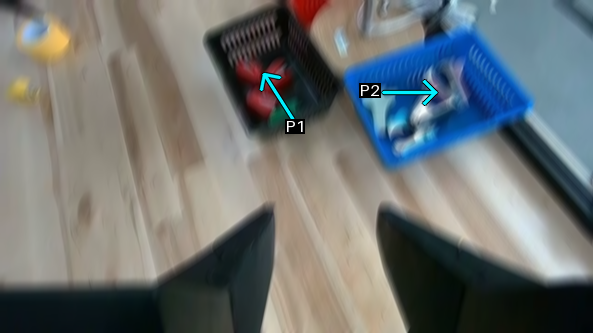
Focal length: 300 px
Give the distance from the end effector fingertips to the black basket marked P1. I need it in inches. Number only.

12.4

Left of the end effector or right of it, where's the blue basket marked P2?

right

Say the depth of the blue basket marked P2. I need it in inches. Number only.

13.3

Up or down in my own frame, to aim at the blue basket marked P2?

up

